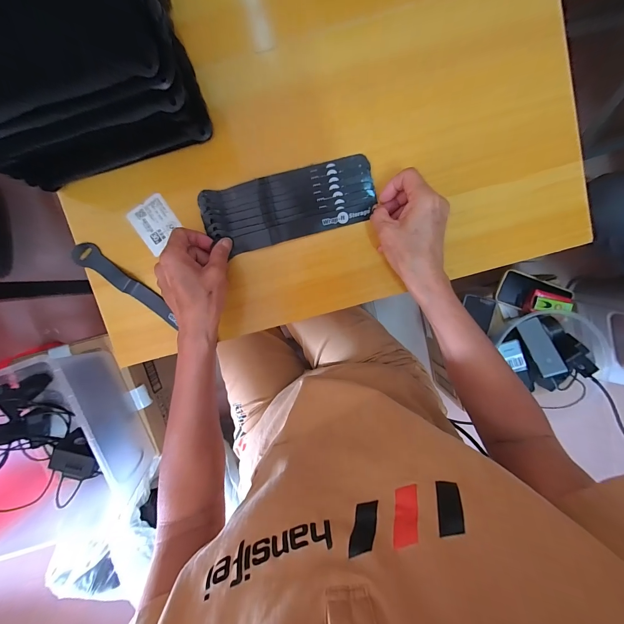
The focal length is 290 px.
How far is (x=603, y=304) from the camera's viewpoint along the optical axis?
79.7 centimetres

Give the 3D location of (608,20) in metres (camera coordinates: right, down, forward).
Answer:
(0.812, -0.797, 0.793)

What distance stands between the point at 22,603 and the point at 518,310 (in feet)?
7.480

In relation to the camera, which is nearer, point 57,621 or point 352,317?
point 352,317

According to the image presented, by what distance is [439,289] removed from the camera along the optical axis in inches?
11.12

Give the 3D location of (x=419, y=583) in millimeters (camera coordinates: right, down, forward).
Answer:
(58, 146, 155)

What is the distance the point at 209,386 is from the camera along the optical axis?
0.301m

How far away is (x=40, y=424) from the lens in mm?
585

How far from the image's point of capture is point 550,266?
33.99 inches

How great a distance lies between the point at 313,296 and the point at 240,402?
0.231 meters

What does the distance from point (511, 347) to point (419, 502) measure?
58.2 cm

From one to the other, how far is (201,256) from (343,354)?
0.786 ft

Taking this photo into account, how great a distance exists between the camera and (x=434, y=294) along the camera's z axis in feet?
0.924

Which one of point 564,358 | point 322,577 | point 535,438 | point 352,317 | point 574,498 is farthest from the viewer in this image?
point 564,358

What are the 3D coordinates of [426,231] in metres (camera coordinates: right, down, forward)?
(0.109, -0.076, 0.276)

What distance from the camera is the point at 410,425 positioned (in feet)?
0.879

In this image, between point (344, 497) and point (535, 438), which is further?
point (535, 438)

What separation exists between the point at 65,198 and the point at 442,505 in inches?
19.00

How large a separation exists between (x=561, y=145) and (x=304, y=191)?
0.948 ft

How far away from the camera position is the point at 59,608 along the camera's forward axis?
1.384 meters

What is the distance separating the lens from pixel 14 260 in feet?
2.962

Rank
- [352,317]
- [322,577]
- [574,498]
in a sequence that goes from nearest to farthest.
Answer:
[322,577]
[574,498]
[352,317]

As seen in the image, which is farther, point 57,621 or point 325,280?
point 57,621
